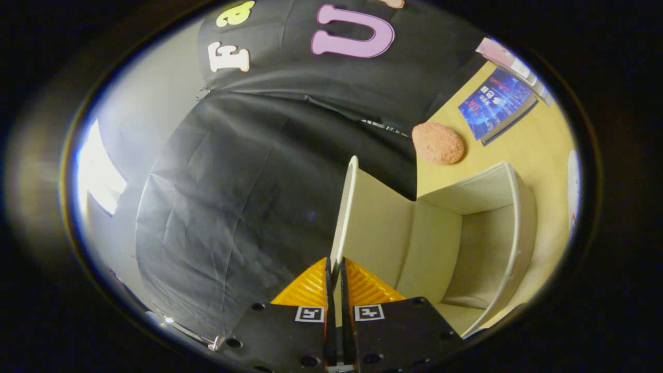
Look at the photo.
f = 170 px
Question: What is the distance between the camera and the spot at 240,176? Round it.
Answer: 60 centimeters

Question: depth of the spot at 311,98
Round it.
Answer: 76 centimeters

Question: From this vantage point, how far off is the spot at 391,132? Round it.
Answer: 80 centimeters

Question: What's the range from the camera to the spot at 400,169? Round it.
Answer: 76 centimeters

Question: Which is closer to where the photo was taken from, the spot at 413,86 or the spot at 350,123?
Answer: The spot at 413,86

Question: At what distance from the camera does the spot at 332,133 appear? Round it.
Answer: 74 centimeters

Question: Estimate, in the real 3D scene, the distance from the spot at 311,98 to the spot at 332,133. Round it.
Answer: 28 centimeters

Question: The spot at 240,176 from the spot at 391,132, distance? Round it.
Answer: 76 centimeters

